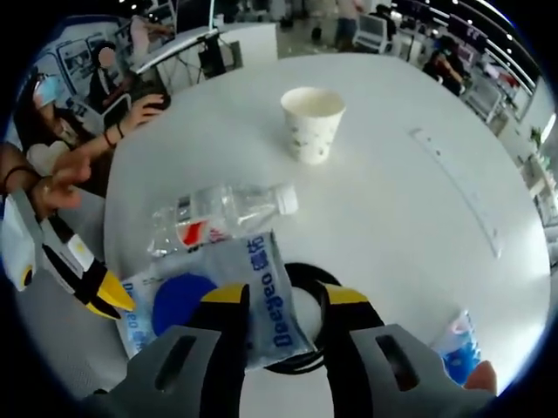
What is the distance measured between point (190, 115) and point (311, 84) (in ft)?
0.899

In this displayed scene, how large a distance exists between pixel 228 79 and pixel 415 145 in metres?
0.461

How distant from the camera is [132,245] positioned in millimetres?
192

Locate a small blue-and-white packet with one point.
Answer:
(455,344)

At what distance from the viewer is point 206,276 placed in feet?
0.483

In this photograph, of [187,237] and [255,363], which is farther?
[187,237]

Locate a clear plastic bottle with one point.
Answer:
[218, 213]

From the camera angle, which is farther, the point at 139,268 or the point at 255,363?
the point at 139,268

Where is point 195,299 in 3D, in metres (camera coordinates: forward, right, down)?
(0.136, -0.077, 0.083)

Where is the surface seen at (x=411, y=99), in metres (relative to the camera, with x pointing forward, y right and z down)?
(0.336, 0.334, -0.276)

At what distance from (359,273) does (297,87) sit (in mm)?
374

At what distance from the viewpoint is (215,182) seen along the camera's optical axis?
23.0 centimetres

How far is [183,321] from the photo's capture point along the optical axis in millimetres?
127

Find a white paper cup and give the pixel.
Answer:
[312,122]

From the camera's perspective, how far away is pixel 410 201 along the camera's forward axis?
203 mm

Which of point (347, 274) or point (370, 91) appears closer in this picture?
point (347, 274)

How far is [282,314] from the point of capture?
0.362ft

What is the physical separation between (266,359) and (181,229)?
12.9 centimetres

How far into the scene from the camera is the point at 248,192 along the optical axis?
168mm

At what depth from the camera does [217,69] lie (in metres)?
0.590
